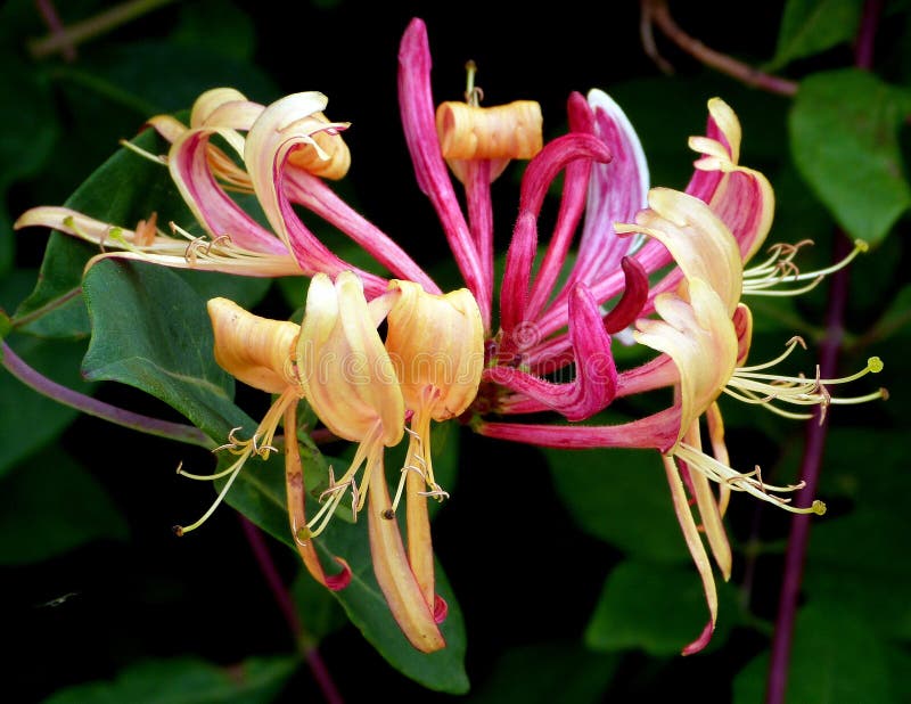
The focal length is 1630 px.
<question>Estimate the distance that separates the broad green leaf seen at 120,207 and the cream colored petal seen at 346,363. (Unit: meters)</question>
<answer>Approximately 0.039 m.</answer>
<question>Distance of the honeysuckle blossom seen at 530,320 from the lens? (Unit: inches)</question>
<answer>That's 5.3 in.</answer>
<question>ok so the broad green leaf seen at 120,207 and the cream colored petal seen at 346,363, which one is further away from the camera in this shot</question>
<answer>I'd go with the broad green leaf.</answer>
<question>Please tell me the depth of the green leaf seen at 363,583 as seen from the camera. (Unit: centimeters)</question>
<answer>Looks like 13.8 cm.</answer>
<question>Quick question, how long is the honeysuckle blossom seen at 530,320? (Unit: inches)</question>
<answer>About 2.7 in.</answer>
